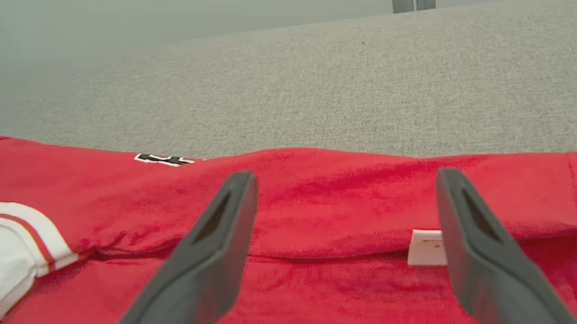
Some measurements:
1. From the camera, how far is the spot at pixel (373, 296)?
204 mm
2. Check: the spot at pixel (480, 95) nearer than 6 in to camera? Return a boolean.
false
